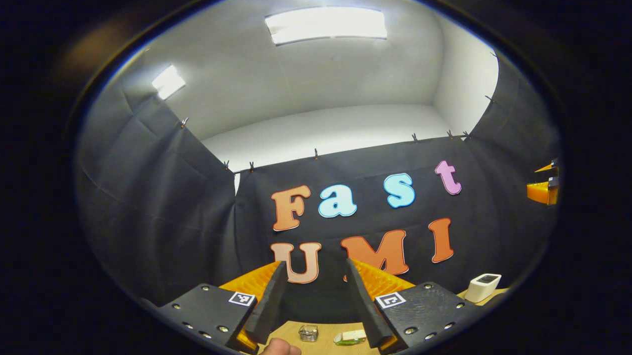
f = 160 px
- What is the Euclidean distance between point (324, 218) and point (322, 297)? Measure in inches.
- The distance is about 20.2 in.
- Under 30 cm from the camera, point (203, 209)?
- no
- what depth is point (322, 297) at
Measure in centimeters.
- Its depth is about 61.6 cm.
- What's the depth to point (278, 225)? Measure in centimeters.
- The camera is 85.9 cm from point (278, 225).
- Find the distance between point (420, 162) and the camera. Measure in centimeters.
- Maybe 88.9 cm.
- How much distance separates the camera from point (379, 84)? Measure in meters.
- Estimated at 1.691 m.
